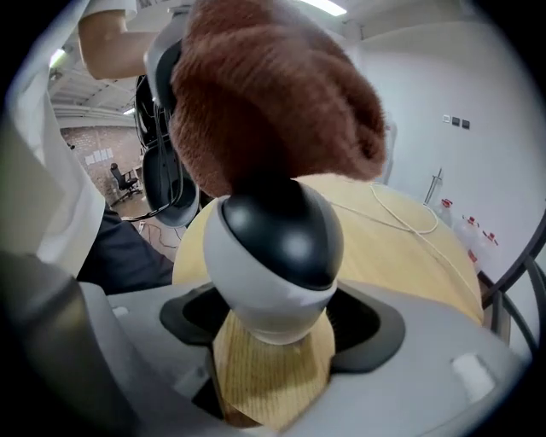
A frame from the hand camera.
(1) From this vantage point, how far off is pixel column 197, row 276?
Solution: 13.5 centimeters
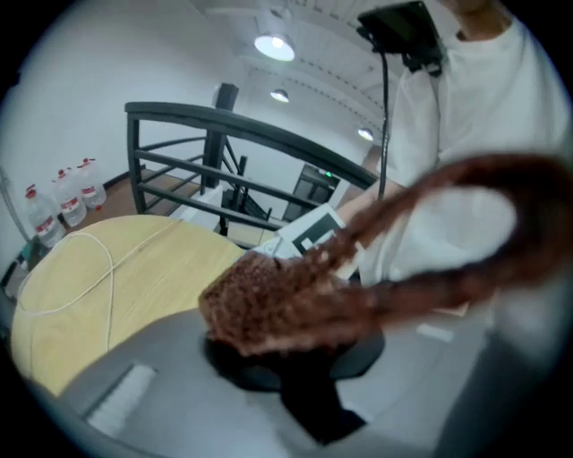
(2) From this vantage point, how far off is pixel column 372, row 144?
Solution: 366.1 centimeters
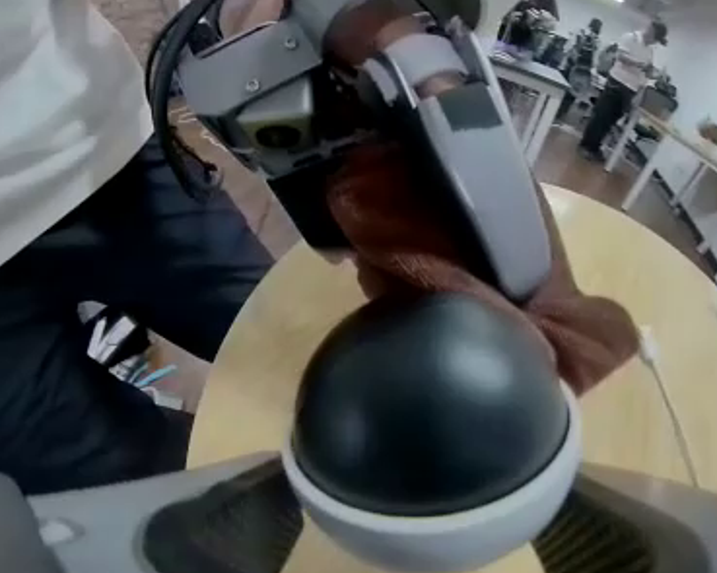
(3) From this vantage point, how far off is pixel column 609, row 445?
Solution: 11.3 centimeters
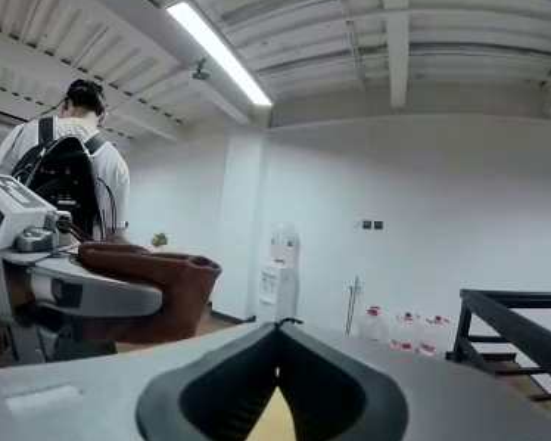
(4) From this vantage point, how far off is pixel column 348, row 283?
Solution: 207.5 centimeters
